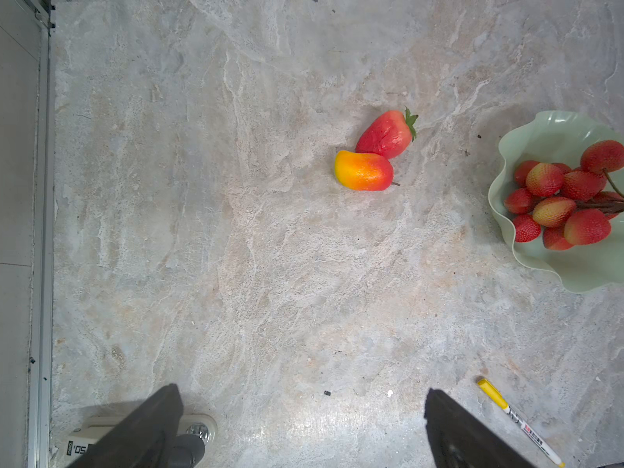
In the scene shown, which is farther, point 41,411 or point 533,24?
point 533,24

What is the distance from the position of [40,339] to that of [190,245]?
226mm

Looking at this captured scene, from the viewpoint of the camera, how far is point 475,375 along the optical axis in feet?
1.18

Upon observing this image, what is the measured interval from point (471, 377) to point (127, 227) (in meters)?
0.49

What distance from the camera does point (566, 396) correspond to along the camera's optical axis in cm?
37.2

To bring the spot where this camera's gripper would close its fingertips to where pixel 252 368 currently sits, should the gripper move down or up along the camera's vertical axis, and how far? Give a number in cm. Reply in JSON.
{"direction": "down", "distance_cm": 10.4}

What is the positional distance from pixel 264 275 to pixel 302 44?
0.33 m

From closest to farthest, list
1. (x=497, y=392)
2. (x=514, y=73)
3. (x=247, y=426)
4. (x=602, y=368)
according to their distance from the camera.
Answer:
1. (x=247, y=426)
2. (x=497, y=392)
3. (x=602, y=368)
4. (x=514, y=73)

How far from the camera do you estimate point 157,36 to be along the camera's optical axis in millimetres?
375

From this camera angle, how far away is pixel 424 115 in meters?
0.41

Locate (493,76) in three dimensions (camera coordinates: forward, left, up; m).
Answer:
(0.440, -0.294, 0.238)

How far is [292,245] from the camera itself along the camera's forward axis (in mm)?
352

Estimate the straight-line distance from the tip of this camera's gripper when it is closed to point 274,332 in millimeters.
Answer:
252

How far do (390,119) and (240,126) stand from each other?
20.7 cm

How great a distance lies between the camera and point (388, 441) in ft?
1.09

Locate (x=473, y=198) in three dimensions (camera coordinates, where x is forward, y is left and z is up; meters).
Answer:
(0.400, -0.241, 0.049)

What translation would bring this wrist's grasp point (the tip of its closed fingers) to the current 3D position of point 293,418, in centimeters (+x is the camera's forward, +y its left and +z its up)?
(22.8, 2.0, -16.2)

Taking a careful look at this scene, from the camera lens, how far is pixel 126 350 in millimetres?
314

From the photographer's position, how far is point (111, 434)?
62mm

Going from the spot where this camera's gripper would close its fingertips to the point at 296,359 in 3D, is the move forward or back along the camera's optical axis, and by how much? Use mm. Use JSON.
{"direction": "forward", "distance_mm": 238}

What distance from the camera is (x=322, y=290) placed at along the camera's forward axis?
34.8cm

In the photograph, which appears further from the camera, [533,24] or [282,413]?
[533,24]

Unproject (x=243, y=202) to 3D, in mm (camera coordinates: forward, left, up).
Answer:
(353, 94, 39)

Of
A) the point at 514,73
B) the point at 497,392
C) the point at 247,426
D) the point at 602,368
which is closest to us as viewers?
the point at 247,426

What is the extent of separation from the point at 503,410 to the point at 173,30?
0.68 metres

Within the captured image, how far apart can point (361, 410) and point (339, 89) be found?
419 mm
